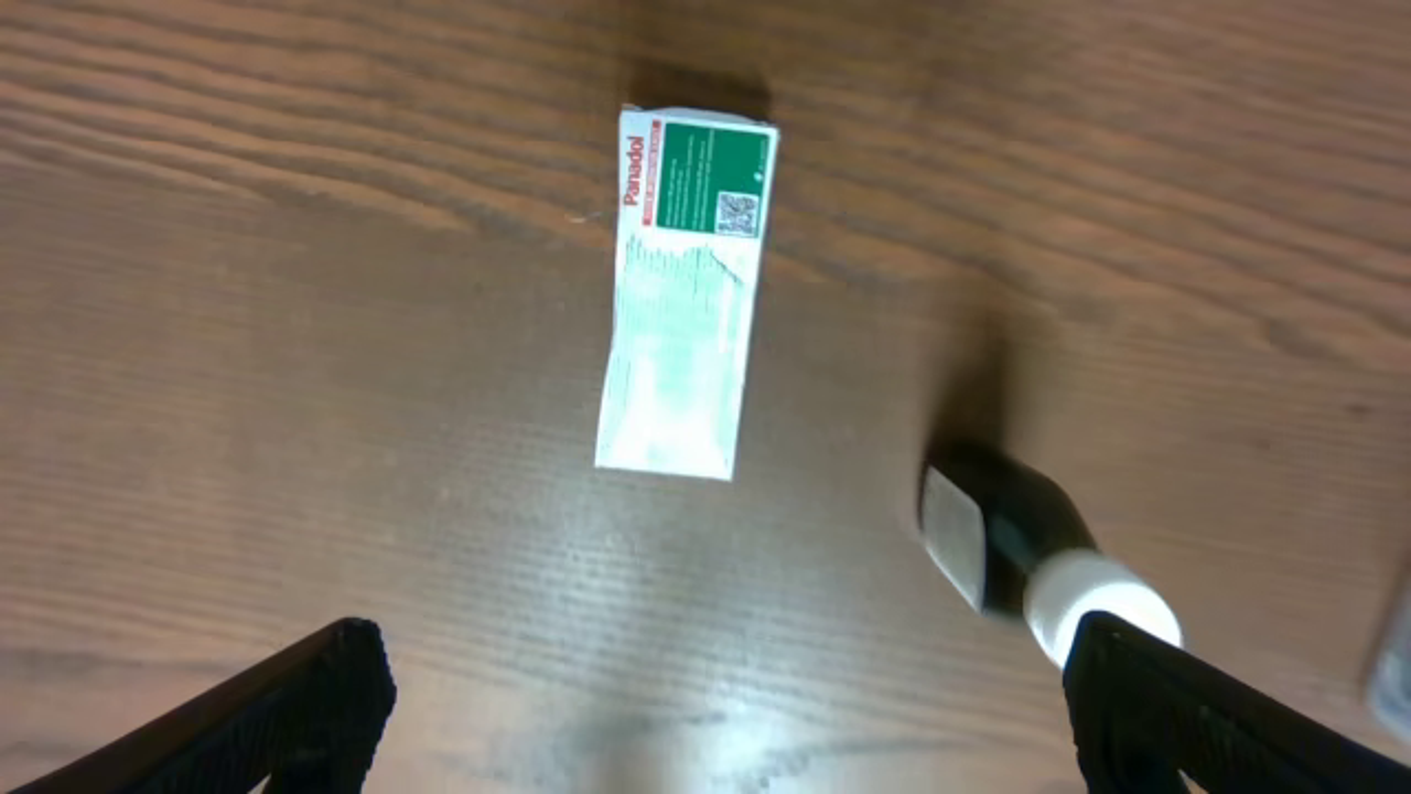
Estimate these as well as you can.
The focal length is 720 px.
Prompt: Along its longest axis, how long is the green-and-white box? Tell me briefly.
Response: About 121 mm.

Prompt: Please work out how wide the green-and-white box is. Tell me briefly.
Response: Probably around 45 mm.

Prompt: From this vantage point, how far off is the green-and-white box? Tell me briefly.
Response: Estimated at 228 mm.

